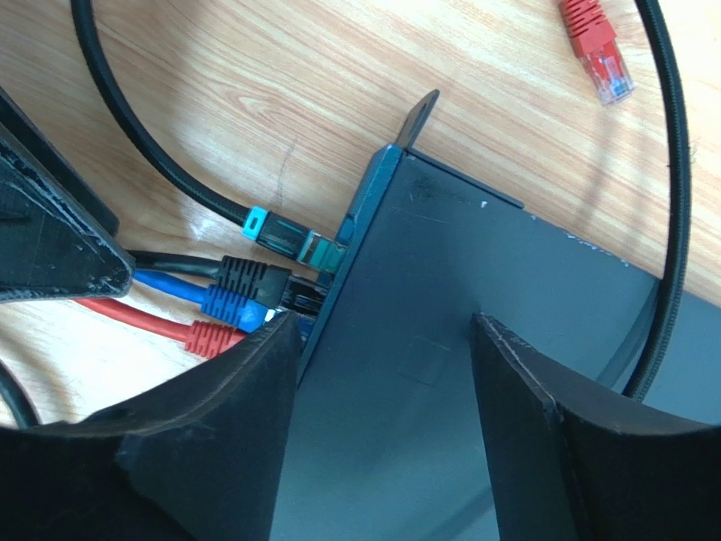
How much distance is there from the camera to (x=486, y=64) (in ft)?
0.594

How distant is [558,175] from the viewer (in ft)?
0.623

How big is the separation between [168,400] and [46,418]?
0.449ft

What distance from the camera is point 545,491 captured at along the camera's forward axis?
0.079 metres

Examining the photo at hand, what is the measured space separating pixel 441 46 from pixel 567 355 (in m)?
0.120

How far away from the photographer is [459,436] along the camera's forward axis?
0.156 metres

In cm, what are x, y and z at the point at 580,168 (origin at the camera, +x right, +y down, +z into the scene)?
(8.9, -4.1, 19.0)

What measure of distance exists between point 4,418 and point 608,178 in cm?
25.1

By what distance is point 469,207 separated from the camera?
144 millimetres

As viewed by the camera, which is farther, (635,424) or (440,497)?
(440,497)

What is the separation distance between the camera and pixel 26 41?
0.167m

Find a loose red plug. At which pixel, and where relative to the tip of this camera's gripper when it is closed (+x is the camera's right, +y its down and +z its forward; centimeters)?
(595, 40), offset (8.0, -10.2, 2.4)

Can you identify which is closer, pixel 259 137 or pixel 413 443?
pixel 413 443

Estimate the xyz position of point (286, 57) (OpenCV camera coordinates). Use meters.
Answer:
(-0.026, -0.076, 0.175)

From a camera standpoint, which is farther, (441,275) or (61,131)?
(61,131)

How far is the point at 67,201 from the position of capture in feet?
0.415

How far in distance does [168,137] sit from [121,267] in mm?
55

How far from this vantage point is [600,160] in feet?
0.625
